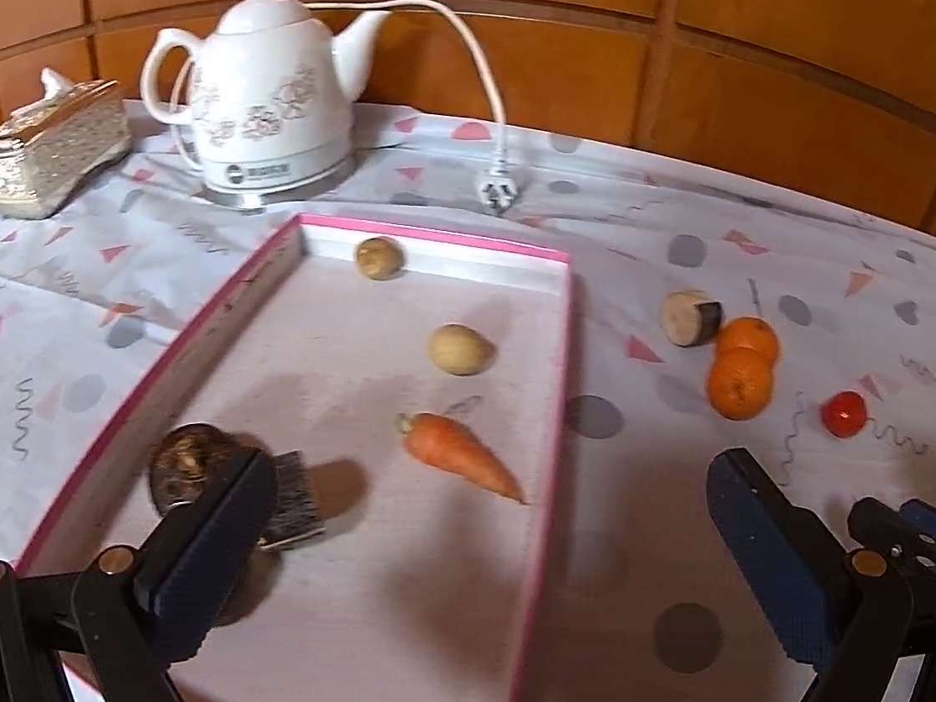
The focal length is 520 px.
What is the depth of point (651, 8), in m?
0.414
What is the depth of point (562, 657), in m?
0.152
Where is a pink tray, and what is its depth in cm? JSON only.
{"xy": [371, 680], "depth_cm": 13.8}
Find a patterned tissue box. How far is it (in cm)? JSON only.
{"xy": [82, 138], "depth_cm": 40.9}
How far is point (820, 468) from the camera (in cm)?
23.2
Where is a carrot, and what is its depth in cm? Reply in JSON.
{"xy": [436, 441], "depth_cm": 20.7}
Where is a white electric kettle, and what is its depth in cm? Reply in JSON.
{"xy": [274, 89], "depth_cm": 35.1}
